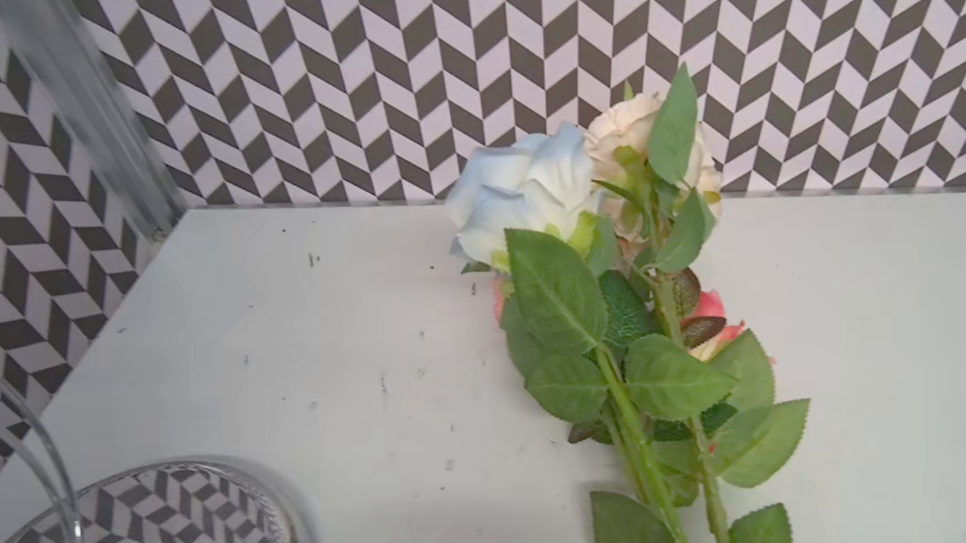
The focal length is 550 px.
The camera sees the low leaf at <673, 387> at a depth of 231 mm.
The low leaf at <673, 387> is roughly 41 mm across.
